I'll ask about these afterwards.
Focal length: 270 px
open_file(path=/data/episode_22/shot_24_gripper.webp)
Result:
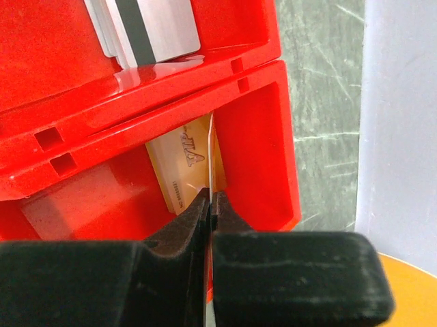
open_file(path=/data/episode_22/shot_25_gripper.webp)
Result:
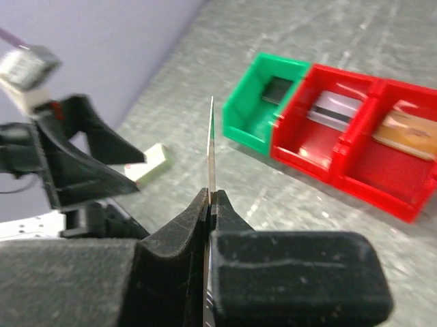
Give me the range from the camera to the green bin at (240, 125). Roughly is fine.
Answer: 0.58 m
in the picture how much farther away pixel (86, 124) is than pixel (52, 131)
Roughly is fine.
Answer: 0.08 m
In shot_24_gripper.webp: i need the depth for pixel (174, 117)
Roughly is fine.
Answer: 0.12 m
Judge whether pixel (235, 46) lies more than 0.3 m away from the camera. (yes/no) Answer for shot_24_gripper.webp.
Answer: no
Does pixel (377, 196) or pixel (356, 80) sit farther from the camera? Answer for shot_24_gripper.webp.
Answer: pixel (377, 196)
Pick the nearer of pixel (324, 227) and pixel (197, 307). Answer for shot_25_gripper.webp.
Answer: pixel (197, 307)
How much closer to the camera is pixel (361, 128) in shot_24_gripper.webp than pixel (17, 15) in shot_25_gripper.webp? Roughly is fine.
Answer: 0.15 m
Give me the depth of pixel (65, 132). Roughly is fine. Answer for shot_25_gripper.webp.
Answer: 0.31 m
